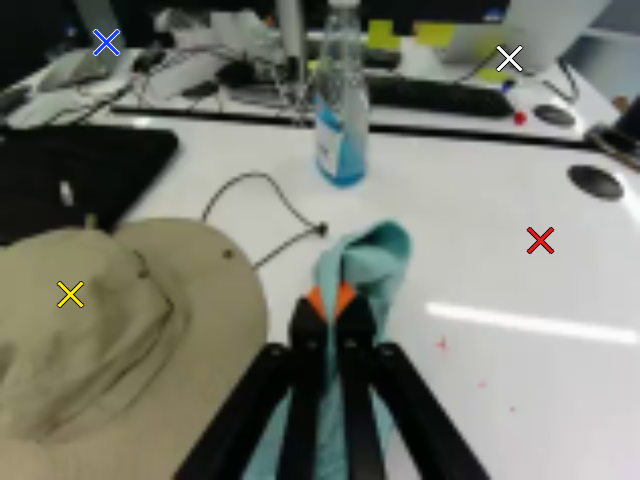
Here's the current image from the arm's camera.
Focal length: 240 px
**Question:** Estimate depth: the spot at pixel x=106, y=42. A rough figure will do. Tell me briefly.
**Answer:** Around 27 inches.

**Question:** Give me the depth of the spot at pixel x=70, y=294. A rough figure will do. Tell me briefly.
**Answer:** Around 7 inches.

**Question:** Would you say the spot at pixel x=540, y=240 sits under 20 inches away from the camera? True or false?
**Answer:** True

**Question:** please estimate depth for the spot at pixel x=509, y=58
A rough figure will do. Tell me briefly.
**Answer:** I'd estimate 25 inches.

